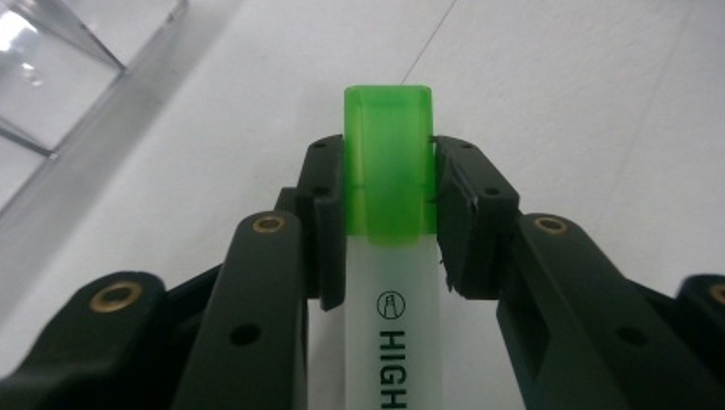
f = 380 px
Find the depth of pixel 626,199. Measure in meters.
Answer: 0.144 meters.
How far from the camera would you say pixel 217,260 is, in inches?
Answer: 5.2 inches.
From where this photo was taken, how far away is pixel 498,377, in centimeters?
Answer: 12.6 centimeters.
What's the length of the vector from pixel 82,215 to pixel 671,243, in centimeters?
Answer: 21.6 centimeters.
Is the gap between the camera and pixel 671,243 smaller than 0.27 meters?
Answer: Yep.
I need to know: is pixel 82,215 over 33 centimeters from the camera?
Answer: Nope.
